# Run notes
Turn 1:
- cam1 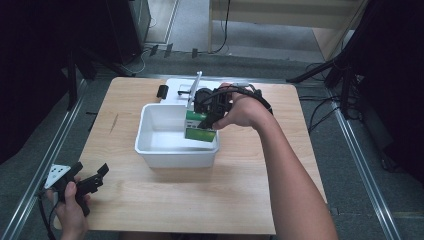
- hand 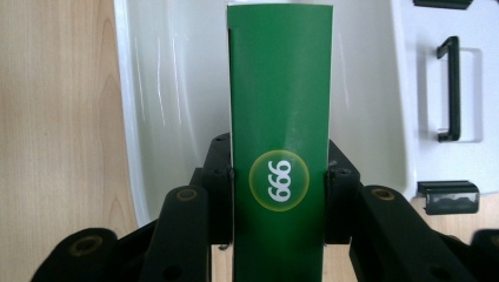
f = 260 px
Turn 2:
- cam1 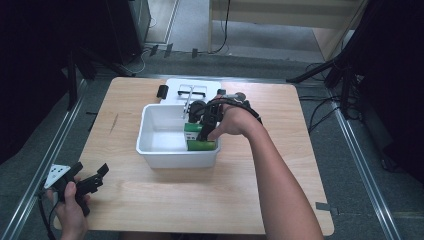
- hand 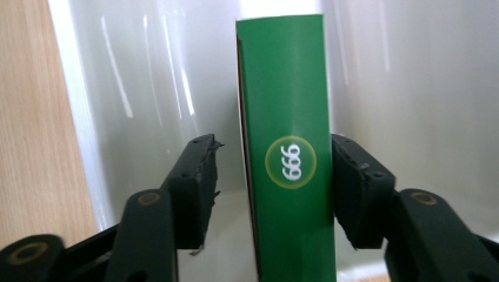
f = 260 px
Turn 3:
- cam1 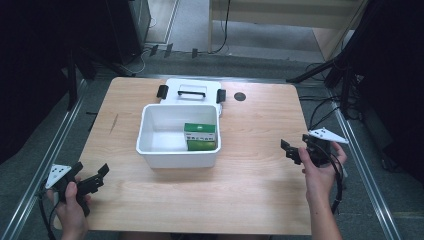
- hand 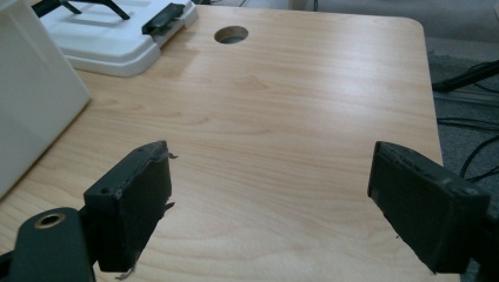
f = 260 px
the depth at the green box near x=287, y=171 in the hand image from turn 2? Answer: Its depth is about 7.7 cm.
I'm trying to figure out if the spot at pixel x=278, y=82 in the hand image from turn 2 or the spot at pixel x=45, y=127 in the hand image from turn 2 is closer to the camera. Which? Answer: The spot at pixel x=278, y=82 in the hand image from turn 2 is closest.
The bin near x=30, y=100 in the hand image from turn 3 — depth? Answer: Maybe 23.0 cm.
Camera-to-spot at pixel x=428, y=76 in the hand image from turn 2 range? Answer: That's 22.6 cm.
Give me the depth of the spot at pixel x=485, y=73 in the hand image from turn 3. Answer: I'd say 99.5 cm.
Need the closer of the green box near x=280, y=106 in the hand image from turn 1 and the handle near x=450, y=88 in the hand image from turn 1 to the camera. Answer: The green box sits closer.
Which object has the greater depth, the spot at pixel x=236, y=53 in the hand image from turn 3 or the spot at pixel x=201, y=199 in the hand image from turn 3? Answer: That's the spot at pixel x=236, y=53 in the hand image from turn 3.
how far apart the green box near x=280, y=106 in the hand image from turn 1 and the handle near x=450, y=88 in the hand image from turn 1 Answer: Around 26.1 cm.
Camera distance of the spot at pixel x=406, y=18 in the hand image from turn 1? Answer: Roughly 28.3 cm from the viewpoint.
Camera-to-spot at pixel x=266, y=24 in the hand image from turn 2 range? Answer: It's 7.1 cm away.
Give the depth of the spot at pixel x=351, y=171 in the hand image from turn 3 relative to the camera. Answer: Roughly 21.4 cm.
